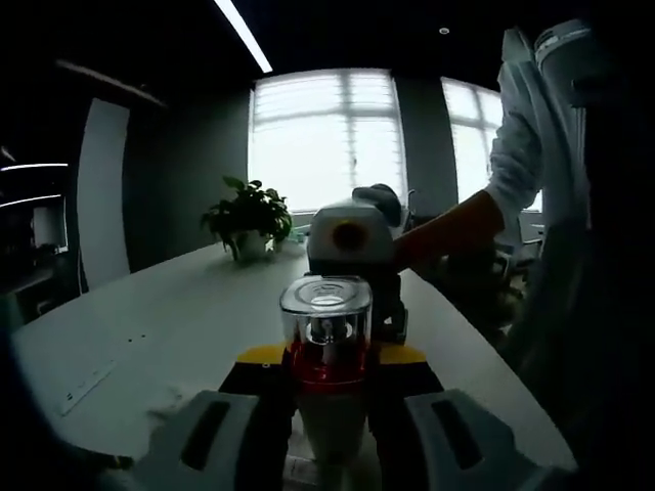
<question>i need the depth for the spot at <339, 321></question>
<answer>About 0.08 meters</answer>
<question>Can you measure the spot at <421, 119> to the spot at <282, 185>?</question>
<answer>About 1.80 meters</answer>
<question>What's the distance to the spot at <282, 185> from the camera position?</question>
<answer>About 2.33 meters</answer>
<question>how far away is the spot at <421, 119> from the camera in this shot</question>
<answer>About 2.06 meters</answer>
